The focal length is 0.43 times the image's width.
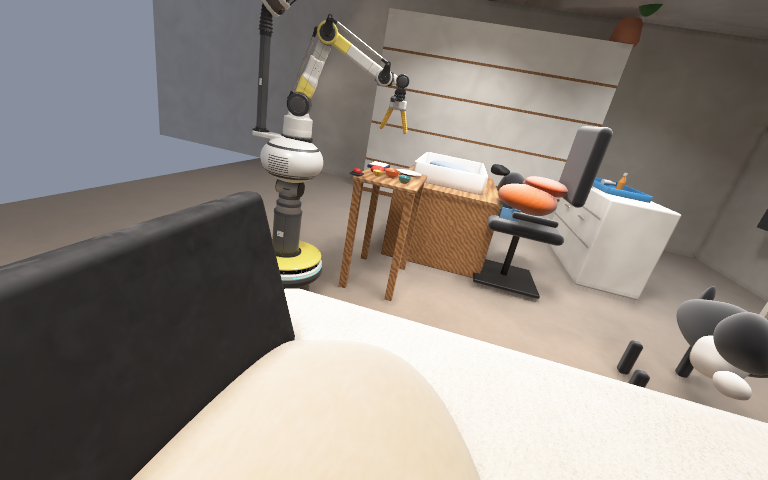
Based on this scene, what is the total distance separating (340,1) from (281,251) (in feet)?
14.537

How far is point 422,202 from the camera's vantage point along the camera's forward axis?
2.792 m

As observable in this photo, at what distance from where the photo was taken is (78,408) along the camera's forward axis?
12.49 inches

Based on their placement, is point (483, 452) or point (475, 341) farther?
point (475, 341)

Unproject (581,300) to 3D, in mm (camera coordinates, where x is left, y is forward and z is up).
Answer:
(-1651, 2890, -506)

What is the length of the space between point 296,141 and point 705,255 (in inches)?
223.34

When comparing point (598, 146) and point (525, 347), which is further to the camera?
point (598, 146)

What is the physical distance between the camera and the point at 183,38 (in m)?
5.545

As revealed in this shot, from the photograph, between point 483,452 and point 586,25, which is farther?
point 586,25

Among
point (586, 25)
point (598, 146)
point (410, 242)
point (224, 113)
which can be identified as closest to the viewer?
point (598, 146)

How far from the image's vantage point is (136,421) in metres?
0.369

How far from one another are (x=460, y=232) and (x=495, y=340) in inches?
37.74

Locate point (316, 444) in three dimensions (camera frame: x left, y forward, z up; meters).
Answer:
(0.083, 0.426, -0.252)

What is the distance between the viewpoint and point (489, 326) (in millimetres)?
2262

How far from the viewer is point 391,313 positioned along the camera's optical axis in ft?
7.208

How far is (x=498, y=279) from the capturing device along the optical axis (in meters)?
2.835

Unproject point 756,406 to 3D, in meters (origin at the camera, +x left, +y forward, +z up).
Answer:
(-2.138, 1.985, -0.956)

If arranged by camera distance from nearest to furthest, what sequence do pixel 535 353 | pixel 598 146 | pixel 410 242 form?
pixel 535 353 → pixel 598 146 → pixel 410 242

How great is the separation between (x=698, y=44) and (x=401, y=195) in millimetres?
4346

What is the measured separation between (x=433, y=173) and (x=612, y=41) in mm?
2853

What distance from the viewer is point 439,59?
4.285 m

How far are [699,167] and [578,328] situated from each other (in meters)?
3.809

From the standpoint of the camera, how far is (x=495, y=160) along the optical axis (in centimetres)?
451.3
